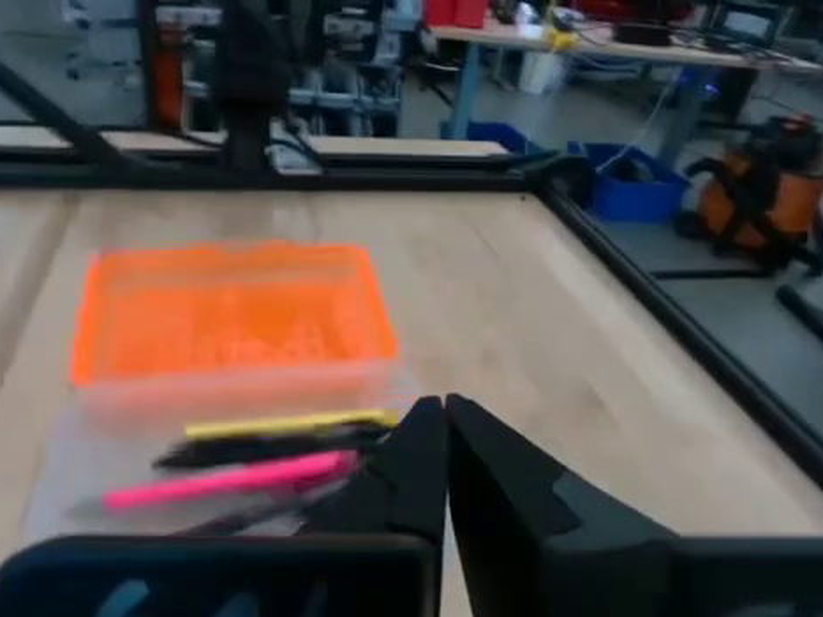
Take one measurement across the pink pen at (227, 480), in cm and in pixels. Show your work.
True size ≈ 13.7 cm
Opposite edges: (104, 499), (353, 461)
Size in the image = √((353 - 104)² + (499 - 461)²) = 252 px
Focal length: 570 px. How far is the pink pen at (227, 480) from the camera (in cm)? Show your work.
Depth = focal length × true size / size in the image = 570 × 13.7 / 252 = 31.0 cm
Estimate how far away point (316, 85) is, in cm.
220.8
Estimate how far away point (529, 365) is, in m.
0.460
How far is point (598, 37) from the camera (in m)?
2.390
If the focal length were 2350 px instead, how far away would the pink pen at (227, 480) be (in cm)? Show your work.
Depth = focal length × true size / size in the image = 2350 × 13.7 / 252 = 127.8 cm
